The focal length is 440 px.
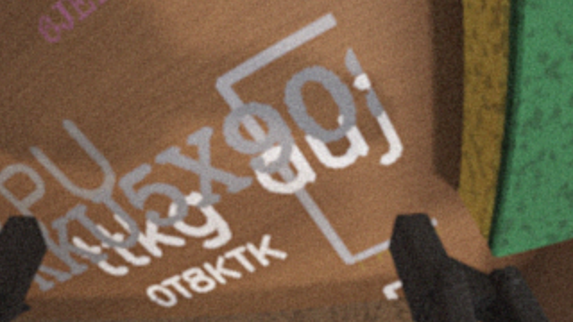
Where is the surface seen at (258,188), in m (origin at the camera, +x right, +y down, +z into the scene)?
(-0.009, 0.009, 0.138)

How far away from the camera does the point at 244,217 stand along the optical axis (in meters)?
0.144

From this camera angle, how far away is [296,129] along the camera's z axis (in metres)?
0.127

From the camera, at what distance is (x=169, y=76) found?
0.115 metres

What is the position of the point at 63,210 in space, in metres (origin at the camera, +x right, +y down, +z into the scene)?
(-0.078, 0.017, 0.138)

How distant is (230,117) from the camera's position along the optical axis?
0.404 ft

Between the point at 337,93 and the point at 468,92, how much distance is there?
0.038 metres

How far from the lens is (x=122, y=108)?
119mm

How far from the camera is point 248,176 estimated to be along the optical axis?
135 millimetres

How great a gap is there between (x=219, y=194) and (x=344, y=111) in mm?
47

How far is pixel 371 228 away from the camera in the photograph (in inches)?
5.90

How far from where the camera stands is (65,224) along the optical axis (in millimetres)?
142
